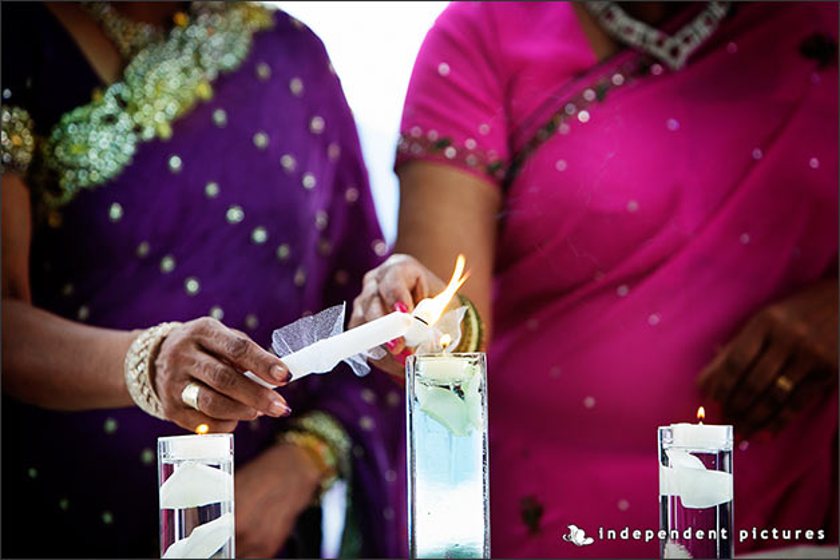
What distance separates the candle flame at column 448, row 292 from the gold bangle at column 143, row 368? Approx. 317 mm
What does the candle flame at column 448, row 292 measure lengthwise? Approx. 51 mm
Tell me how long the gold bangle at column 143, row 368 is, end to end. Approx. 70 mm
